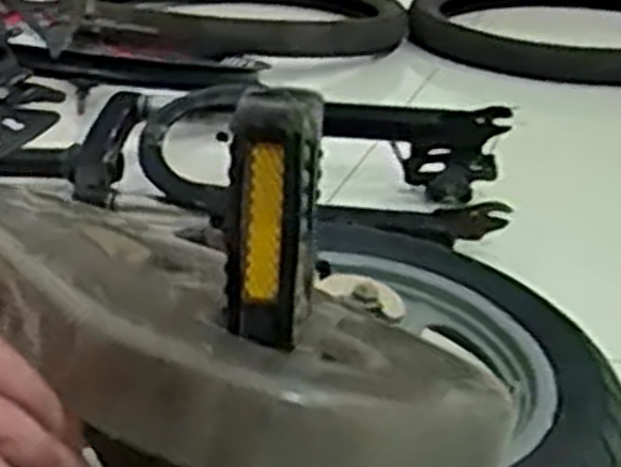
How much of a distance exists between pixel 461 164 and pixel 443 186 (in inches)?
1.07

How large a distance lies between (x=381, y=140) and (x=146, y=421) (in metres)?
0.722

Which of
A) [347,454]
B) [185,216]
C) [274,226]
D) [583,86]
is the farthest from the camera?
[583,86]

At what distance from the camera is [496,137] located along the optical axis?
0.958 meters

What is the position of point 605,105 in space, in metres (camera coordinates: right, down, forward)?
(0.391, -0.169, 1.444)

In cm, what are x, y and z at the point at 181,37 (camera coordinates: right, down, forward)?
(-14.9, -22.7, 122.5)

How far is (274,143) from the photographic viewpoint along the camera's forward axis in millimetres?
292

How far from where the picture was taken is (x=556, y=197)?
1.292m

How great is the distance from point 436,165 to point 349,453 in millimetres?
730

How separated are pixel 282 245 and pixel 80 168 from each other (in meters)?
0.619

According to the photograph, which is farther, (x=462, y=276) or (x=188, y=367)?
(x=462, y=276)

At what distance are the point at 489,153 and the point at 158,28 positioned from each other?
17.92 inches

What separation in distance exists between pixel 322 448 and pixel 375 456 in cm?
1.3

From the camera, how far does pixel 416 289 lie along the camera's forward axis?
66.9 centimetres

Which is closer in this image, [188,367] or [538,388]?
[188,367]

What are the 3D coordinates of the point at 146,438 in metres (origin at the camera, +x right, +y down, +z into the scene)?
(-0.042, 0.052, 0.269)

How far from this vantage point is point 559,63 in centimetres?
136.5

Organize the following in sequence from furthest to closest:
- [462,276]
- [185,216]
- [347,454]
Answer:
[185,216]
[462,276]
[347,454]

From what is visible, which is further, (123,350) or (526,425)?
(526,425)

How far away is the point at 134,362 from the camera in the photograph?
27.3cm

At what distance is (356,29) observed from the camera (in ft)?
4.906

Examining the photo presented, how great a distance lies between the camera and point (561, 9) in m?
1.809

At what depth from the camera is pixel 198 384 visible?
263mm
